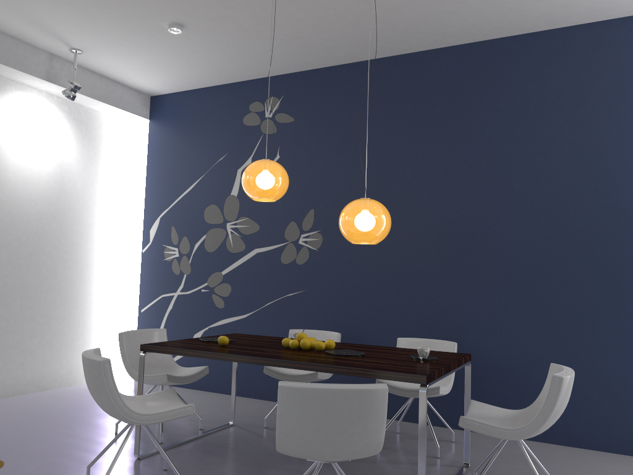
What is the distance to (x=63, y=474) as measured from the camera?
3446 mm

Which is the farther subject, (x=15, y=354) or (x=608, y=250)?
(x=15, y=354)

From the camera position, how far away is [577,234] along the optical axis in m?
4.51

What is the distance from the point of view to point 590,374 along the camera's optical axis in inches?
173

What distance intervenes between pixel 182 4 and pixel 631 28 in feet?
12.1

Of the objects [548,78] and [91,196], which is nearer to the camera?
[548,78]

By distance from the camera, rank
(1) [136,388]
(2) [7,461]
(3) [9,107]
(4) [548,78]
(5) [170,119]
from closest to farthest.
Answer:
1. (2) [7,461]
2. (4) [548,78]
3. (3) [9,107]
4. (1) [136,388]
5. (5) [170,119]

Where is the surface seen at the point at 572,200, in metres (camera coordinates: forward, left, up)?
(4.55, -2.13, 0.31)

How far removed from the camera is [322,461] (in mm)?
2595

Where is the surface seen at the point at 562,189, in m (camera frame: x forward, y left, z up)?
(4.60, -2.07, 0.40)

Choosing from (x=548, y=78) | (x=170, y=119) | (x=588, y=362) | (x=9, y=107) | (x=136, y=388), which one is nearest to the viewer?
(x=588, y=362)

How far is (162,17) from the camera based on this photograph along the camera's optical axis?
15.6 ft

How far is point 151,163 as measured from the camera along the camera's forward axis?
22.2 feet

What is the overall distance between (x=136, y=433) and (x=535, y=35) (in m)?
4.55

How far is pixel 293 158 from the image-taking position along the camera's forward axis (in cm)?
583

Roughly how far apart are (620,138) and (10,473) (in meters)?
5.03

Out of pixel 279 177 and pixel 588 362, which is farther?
pixel 588 362

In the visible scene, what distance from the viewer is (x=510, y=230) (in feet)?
15.6

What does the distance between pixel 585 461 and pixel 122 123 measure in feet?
19.9

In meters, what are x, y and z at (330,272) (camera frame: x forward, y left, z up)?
(5.52, -0.14, -0.35)

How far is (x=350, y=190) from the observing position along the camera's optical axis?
5496 mm

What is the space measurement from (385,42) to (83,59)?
3.16 m

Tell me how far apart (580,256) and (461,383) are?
58.1 inches
